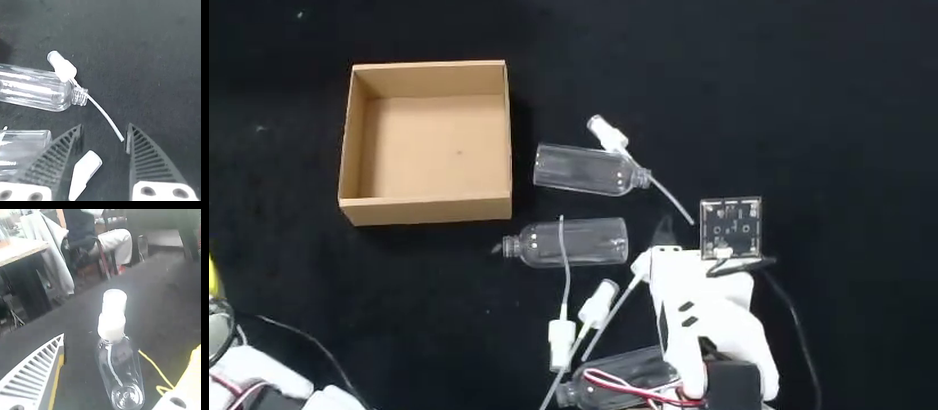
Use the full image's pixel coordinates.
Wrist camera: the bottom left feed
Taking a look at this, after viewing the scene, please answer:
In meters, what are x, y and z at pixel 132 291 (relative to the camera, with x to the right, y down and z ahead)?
(0.074, -0.041, 0.445)

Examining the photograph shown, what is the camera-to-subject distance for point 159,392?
0.755 feet

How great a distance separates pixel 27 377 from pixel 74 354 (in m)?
0.233

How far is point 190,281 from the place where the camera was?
419 millimetres

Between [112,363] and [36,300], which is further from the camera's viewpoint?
[36,300]

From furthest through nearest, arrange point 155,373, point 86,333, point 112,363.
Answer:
point 86,333 > point 155,373 > point 112,363

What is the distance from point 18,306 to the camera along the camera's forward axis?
6.220ft

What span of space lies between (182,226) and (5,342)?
1.681 ft

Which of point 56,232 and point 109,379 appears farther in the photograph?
point 56,232

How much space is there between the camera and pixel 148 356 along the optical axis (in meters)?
0.278

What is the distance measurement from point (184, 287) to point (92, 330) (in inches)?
8.34

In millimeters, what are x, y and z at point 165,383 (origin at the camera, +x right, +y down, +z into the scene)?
(78, 89, 239)

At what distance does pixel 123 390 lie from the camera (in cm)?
18.9

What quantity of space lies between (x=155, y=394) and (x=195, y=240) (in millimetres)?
442

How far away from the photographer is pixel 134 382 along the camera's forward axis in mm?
188

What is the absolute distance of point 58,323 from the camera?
0.406 meters

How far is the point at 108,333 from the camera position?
6.17 inches

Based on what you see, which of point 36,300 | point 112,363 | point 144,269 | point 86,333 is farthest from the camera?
point 36,300

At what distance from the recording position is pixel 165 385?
0.237 m

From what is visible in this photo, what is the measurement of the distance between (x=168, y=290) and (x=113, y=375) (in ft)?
0.927

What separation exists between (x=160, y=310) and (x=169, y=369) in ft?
0.434

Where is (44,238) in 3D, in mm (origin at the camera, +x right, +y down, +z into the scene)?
(-442, -560, 1465)

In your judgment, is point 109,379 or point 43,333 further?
point 43,333
